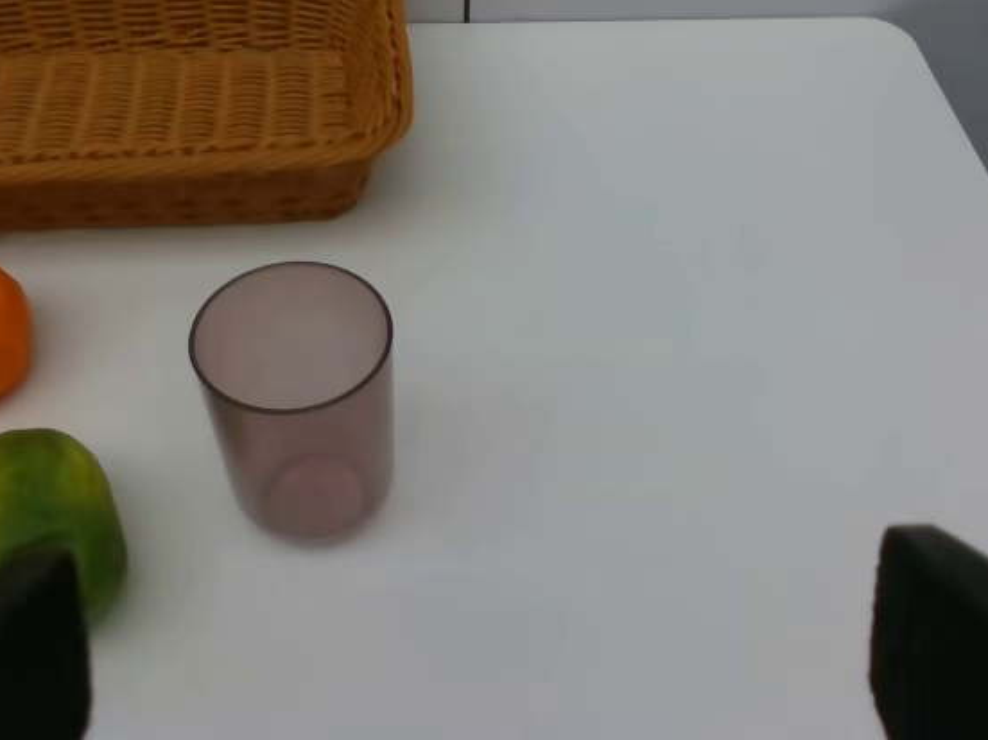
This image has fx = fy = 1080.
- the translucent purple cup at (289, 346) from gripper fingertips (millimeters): 296
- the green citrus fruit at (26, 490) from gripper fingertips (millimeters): 294
